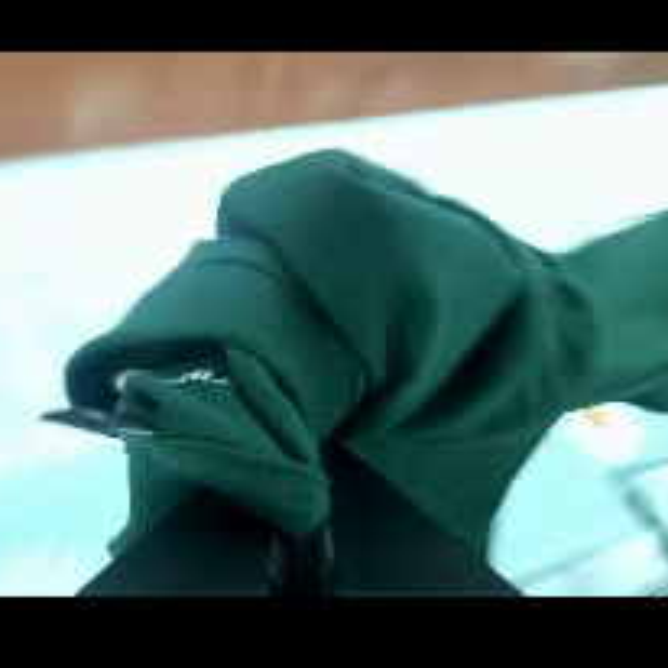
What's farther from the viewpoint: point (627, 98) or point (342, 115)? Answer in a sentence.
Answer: Comparing point (627, 98) with point (342, 115), the object at greater depth is point (627, 98).
